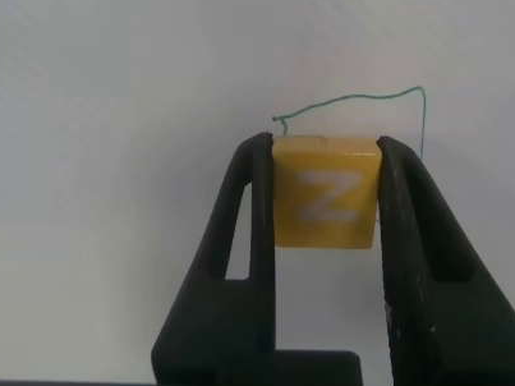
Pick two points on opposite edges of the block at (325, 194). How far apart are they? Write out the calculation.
Actual size ≈ 3.3 cm
Edge pixels: (325, 246), (327, 136)
Size in pixels = sqrt((327 - 325)^2 + (246 - 136)^2) = 110 px
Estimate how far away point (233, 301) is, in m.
0.075
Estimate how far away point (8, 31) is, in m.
0.126
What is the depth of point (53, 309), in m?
0.171
